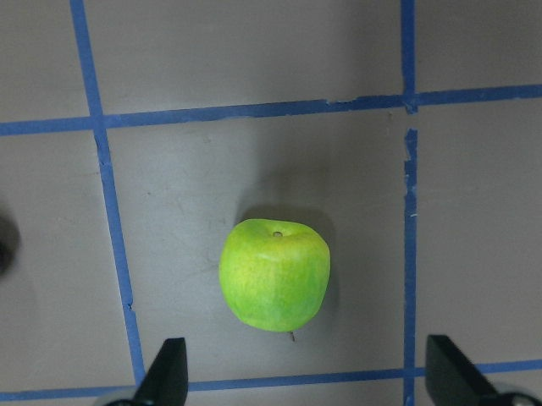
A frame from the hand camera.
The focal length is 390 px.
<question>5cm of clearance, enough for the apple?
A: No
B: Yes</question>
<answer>A</answer>
